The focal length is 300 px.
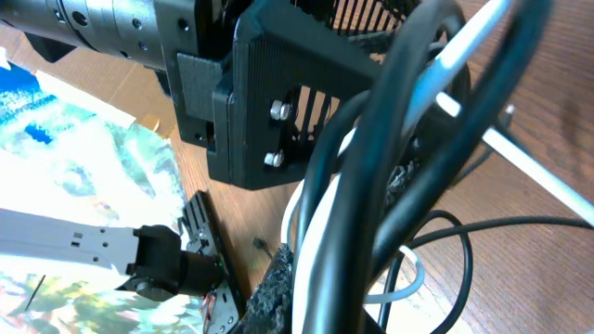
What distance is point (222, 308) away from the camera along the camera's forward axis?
1.442 ft

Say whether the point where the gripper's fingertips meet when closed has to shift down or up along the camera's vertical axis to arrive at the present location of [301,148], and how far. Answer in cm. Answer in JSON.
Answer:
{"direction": "up", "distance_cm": 4.1}

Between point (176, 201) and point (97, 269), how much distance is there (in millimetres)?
730

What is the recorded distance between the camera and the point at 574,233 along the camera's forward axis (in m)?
0.250

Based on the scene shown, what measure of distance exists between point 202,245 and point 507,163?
459 millimetres

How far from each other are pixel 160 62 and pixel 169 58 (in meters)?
0.039

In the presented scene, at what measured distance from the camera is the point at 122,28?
120 mm

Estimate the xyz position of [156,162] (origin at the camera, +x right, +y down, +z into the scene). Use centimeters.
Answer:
(-43.4, -0.8, 94.5)

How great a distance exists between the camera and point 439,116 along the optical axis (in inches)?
3.82

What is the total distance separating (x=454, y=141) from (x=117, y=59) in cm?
87.4

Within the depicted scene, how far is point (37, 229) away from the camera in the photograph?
0.320 metres

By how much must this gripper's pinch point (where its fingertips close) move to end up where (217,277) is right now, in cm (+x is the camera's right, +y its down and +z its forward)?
(-11.8, 13.9, 36.8)

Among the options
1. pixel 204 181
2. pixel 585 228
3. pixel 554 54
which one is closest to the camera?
pixel 585 228

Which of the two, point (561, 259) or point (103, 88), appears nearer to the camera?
point (561, 259)

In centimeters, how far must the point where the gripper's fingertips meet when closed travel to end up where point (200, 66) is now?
7.2

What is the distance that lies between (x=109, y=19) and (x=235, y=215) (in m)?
0.456

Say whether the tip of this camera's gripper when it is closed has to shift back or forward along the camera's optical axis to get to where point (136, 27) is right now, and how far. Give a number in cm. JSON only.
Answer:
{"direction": "forward", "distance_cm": 2.4}

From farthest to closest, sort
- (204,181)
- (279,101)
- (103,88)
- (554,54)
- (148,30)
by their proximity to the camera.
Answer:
(103,88), (204,181), (554,54), (148,30), (279,101)

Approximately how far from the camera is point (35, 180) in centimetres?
83.1

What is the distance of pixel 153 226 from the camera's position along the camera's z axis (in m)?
0.418

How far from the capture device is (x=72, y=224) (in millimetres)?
349

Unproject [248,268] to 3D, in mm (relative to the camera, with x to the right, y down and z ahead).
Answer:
(-72, 162, 473)

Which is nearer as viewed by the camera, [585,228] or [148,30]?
[148,30]

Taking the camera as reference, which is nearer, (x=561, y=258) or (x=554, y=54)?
(x=561, y=258)

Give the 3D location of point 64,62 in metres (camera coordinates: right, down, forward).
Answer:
(-0.547, -0.245, 0.709)

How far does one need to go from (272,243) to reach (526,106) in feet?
1.193

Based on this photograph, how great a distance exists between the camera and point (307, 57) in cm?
7.6
